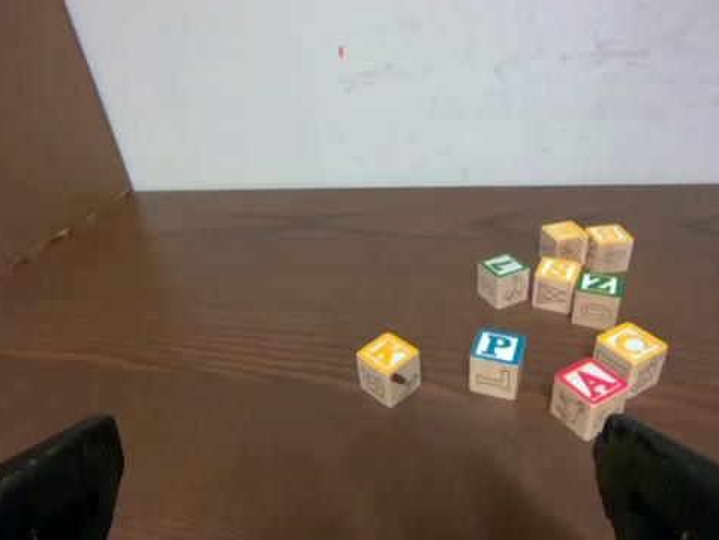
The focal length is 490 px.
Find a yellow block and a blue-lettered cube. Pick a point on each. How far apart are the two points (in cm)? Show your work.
Yellow block: pixel (388, 351), depth ≈ 31.6 cm
Blue-lettered cube: pixel (498, 345), depth ≈ 30.9 cm
Gap across the image ≈ 6.9 cm
Depth gap = 31.6 - 30.9 = 0.7 cm
Distance = sqrt(gap across the image^2 + depth gap^2) = sqrt(6.9^2 + 0.7^2) = 6.9 cm
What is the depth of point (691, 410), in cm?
28.6
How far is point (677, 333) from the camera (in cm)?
34.3
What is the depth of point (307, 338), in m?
0.386
